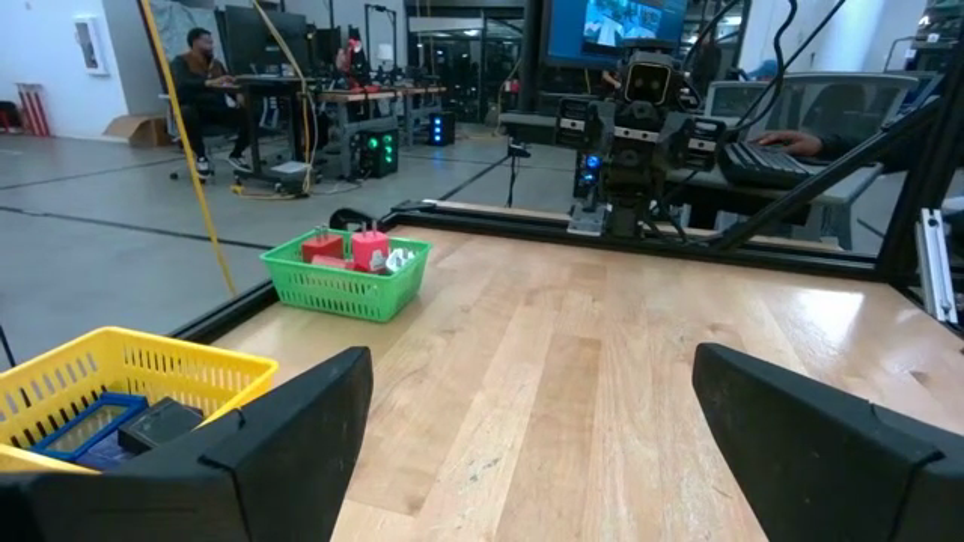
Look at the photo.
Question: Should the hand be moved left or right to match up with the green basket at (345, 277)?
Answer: Left

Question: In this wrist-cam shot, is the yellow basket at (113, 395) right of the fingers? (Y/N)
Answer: N

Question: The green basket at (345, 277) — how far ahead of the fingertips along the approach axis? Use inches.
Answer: Approx. 14.1 in

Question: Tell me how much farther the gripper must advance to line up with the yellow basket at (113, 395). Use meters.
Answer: Approx. 0.197 m

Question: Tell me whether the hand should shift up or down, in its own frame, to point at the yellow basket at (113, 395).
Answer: Down

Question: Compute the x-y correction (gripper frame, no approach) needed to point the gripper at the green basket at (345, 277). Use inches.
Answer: Left 5.9 in and down 4.4 in

